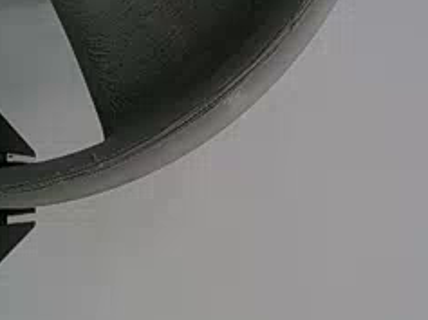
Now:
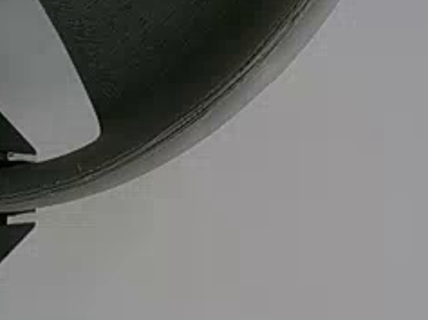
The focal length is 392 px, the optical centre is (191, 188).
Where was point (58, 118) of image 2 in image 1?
[53, 126]
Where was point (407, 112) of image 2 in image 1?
[367, 104]
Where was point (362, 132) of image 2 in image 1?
[328, 124]
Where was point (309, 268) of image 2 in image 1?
[289, 250]
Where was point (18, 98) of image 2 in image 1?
[17, 110]
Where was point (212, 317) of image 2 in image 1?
[203, 301]
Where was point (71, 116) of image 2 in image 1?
[65, 124]
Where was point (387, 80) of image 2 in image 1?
[347, 76]
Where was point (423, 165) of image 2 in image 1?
[385, 151]
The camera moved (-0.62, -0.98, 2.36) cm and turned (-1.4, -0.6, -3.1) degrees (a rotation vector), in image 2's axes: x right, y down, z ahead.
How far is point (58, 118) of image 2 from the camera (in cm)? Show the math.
In image 1: (53, 126)
Lens distortion: small
Corrected for the turn = (53, 126) rotated by (1.4, 0.6, 3.1) degrees = (61, 109)
Parallax in y = 109 - 118 = -9 px, too small to triangulate
Depth ≈ 23.2 cm
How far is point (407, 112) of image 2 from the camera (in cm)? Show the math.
In image 1: (367, 104)
Lens distortion: small
Corrected for the turn = (367, 104) rotated by (1.4, 0.6, 3.1) degrees = (377, 103)
Parallax in x = 377 - 407 = -30 px
Pixels from centre = 377 - 191 = 186 px
Depth = (focal length × move right - pixels from centre × move ahead) / parallax = (392 × (-0.62) - 186 × 2.36) / (-30) = (-243.04 - 438.96) / (-30) = -682 / (-30) = 22.7 cm
